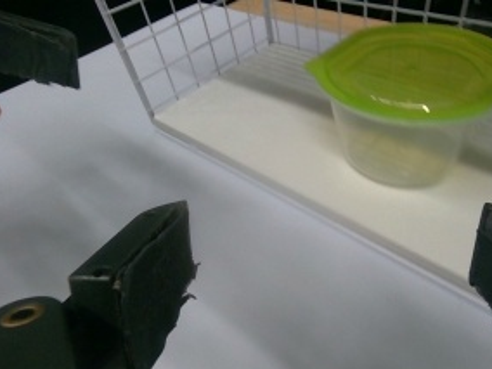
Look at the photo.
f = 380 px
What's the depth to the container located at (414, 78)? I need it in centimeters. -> About 20.8 centimeters.
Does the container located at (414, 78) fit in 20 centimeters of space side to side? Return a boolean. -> true
